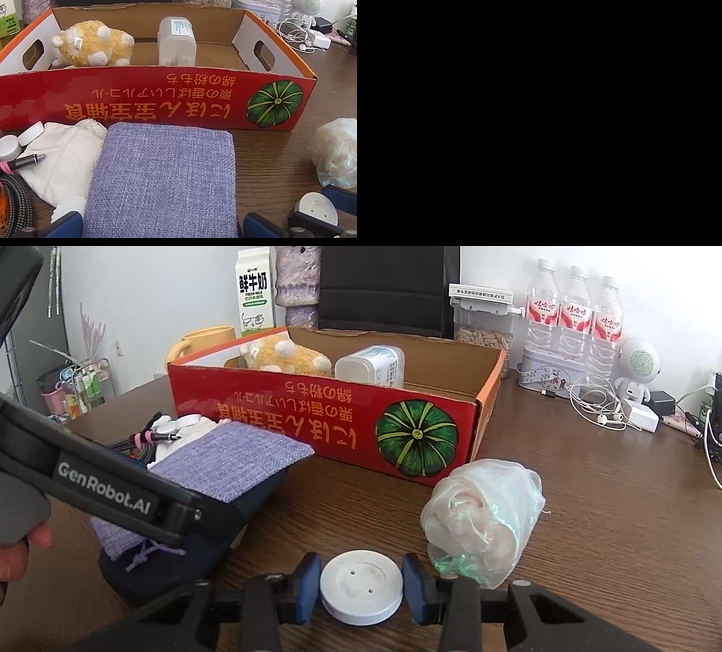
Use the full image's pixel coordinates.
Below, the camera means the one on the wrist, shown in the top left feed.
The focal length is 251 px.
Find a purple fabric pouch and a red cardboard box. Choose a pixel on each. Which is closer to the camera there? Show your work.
Purple fabric pouch: pixel (162, 191), depth ≈ 14.9 cm
Red cardboard box: pixel (131, 104), depth ≈ 21.6 cm
Compare the depths: 14.9 < 21.6
Closer to the camera: purple fabric pouch
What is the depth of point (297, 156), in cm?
22.9
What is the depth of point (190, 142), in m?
0.177
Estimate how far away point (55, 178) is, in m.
0.182
